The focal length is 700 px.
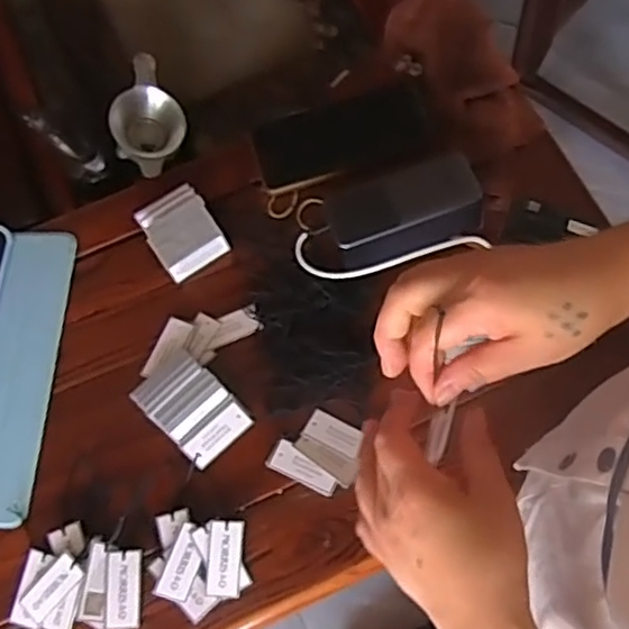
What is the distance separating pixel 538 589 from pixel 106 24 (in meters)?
0.73

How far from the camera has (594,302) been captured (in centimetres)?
32.8

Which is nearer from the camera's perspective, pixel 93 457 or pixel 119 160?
pixel 93 457

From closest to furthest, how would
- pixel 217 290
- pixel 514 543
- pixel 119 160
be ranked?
pixel 514 543 < pixel 217 290 < pixel 119 160

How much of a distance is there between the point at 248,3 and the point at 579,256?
61.0cm

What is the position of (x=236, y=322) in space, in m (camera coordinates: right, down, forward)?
(-0.067, 0.009, 0.631)

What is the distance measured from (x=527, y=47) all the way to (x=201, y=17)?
31.04 inches

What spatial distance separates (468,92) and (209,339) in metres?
0.34

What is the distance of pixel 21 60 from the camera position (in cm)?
87.5

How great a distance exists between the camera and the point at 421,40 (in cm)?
71.6

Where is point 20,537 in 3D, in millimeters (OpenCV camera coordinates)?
(-241, 186, 595)

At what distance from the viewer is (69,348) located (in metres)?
0.65

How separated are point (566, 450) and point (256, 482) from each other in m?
0.27

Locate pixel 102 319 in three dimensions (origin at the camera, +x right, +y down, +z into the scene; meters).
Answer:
(-0.190, 0.006, 0.658)

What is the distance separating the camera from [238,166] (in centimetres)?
69.3

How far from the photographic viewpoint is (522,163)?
2.108 ft

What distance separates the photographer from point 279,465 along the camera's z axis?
572 mm

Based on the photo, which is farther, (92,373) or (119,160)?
(119,160)

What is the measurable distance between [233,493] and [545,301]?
13.39 inches

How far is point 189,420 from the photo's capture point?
59.0 cm

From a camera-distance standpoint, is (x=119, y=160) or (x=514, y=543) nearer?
(x=514, y=543)

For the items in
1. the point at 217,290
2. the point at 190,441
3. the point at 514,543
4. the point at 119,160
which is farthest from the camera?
the point at 119,160

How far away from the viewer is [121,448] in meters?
0.60
